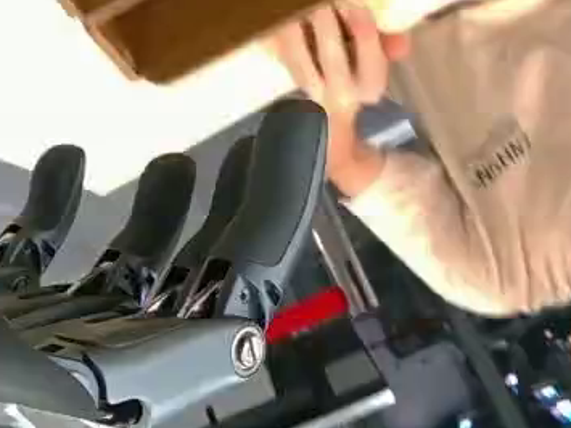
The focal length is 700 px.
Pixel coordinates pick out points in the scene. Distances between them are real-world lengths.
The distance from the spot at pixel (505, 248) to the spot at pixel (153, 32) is 71.8 centimetres.
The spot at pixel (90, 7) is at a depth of 20.7 centimetres.
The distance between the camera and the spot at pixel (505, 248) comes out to 87.7 centimetres.
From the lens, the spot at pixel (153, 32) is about 23.5 centimetres away.
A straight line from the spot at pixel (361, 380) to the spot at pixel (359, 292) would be 37.1 centimetres long.
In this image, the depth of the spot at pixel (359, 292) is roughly 142.8 centimetres.
